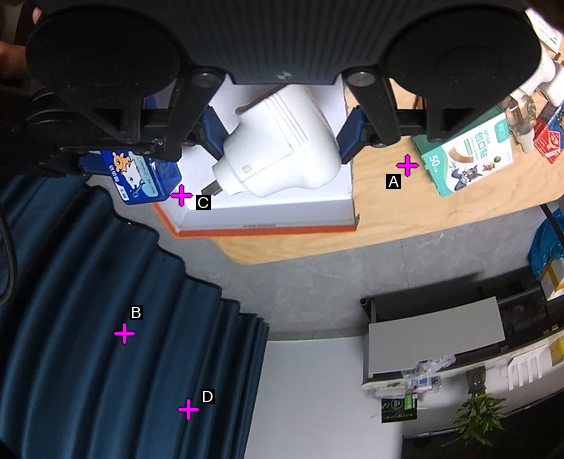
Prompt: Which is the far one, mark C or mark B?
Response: mark B

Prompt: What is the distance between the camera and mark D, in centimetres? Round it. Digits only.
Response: 96

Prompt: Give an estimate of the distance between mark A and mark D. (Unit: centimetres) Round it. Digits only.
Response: 133

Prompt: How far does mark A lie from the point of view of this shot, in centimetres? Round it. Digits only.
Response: 26

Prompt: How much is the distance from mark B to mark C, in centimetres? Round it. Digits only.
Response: 85

